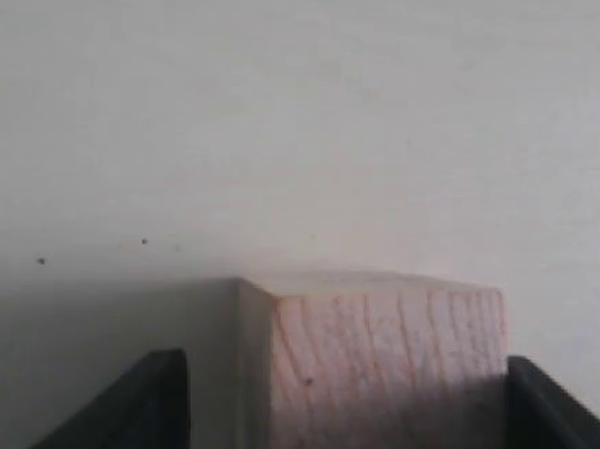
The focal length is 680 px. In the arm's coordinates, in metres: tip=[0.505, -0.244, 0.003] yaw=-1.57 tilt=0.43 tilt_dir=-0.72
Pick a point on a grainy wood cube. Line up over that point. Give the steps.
Grainy wood cube: pixel (373, 373)
Going straight down, the gripper lands at: (347, 403)
Gap right in the image ≈ -0.004 m
Gap up in the image ≈ 0.011 m
Image right, in the arm's axes = (cos(yaw), sin(yaw)) = (cos(-1.57), sin(-1.57)) = (0.001, -1.000)
Image up, in the arm's axes = (-sin(yaw), cos(yaw)) = (1.000, 0.001)
Move = gap right × image right + gap up × image up = -0.004 × (0.001, -1.000) + 0.011 × (1.000, 0.001) = (0.011, 0.004) m
Goal = tip + move = (0.505, -0.244) + (0.011, 0.004) = (0.516, -0.240) m
Length of the move = √(0.011² + 0.004²) = 0.012 m
Lined up already (within 0.02 m)? 0.012 < 0.02, so yes
